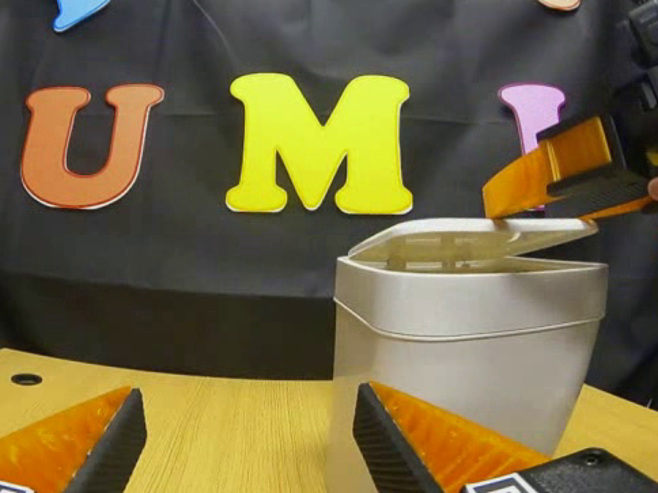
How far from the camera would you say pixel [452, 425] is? 4.8 inches
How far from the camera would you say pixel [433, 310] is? 10.0 inches
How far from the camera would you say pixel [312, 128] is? 30.5 inches
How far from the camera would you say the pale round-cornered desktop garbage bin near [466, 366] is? 10.1 inches
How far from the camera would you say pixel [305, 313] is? 29.3 inches
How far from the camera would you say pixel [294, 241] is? 30.1 inches
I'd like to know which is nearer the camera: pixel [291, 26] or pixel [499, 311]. pixel [499, 311]
